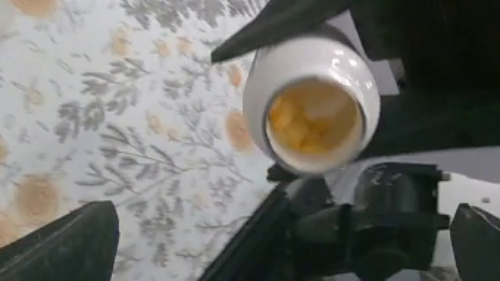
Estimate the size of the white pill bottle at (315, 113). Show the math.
True size ≈ 4.8 cm
Endpoints: (286, 40), (336, 167)
Size in pixels = √((336 − 286)² + (167 − 40)²) = 136 px
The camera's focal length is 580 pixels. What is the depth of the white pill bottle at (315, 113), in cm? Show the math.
Depth = focal length × true size ÷ size in pixels = 580 × 4.8 ÷ 136 = 20.5 cm
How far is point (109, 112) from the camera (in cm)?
39.7
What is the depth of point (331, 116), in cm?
18.9
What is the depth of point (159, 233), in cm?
40.8
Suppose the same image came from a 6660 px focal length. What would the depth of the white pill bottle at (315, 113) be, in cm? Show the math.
Depth = focal length × true size ÷ size in pixels = 6660 × 4.8 ÷ 136 = 235.1 cm
